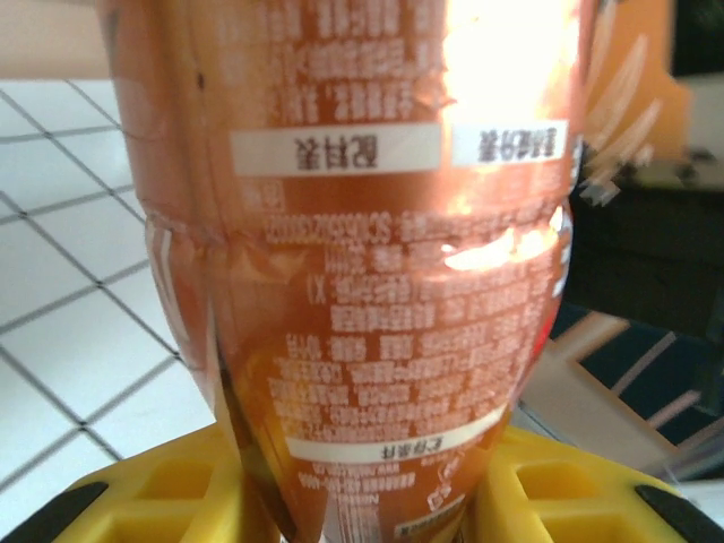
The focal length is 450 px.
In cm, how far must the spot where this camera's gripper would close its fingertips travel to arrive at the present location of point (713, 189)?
14.5

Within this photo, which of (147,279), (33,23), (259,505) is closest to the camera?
(259,505)

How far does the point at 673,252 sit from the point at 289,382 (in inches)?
6.20

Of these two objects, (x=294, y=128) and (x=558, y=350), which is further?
(x=558, y=350)

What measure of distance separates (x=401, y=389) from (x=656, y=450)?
0.792 meters

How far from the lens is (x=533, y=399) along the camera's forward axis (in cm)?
70.5

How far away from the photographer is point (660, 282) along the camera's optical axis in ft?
0.519

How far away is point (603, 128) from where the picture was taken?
0.535 meters

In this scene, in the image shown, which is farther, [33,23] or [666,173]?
[33,23]

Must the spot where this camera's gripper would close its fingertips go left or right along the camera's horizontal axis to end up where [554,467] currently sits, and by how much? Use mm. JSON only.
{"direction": "right", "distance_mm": 30}

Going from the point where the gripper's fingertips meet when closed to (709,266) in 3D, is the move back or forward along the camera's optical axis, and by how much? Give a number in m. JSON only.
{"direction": "forward", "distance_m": 0.054}

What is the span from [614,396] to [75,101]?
856 millimetres

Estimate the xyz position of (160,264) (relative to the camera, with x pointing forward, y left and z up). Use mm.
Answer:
(61, 27, 1)

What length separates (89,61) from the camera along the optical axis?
0.630 meters

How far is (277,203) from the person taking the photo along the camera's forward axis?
49 millimetres

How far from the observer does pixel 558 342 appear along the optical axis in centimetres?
65.7

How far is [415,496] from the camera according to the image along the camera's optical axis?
63 millimetres

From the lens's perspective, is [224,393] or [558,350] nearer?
[224,393]

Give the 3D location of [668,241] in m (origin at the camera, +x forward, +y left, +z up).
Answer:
(0.157, -0.109, 0.012)

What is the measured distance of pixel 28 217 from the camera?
0.425 metres

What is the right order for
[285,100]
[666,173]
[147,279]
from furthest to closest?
[147,279] → [666,173] → [285,100]

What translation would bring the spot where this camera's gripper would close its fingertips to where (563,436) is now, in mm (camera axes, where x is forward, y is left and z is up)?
(610, -322, -222)

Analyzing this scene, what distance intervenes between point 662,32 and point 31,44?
736 millimetres

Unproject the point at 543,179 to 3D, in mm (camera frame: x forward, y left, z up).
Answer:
(56, -23, 12)

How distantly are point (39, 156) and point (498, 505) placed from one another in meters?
0.581

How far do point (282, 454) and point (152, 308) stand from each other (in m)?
0.423

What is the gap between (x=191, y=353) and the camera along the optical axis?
62mm
